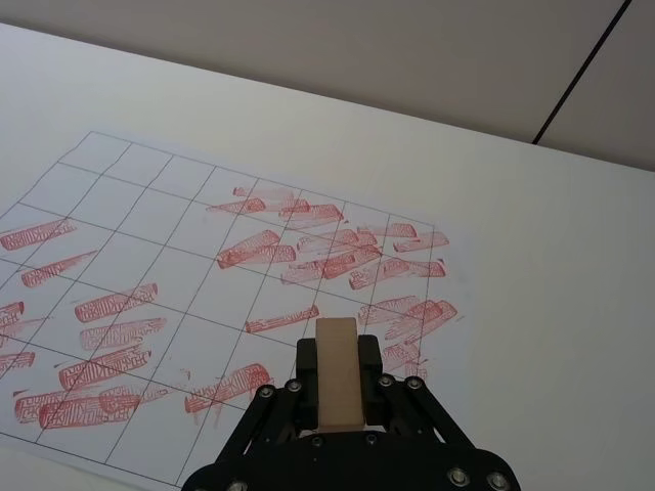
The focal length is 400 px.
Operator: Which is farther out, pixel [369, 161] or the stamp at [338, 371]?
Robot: Pixel [369, 161].
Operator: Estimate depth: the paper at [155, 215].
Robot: Approximately 26.7 centimetres.
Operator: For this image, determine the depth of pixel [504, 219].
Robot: Approximately 31.7 centimetres.
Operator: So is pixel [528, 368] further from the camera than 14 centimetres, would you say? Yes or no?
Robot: Yes.
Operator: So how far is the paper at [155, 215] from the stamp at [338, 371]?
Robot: Approximately 17.9 centimetres.
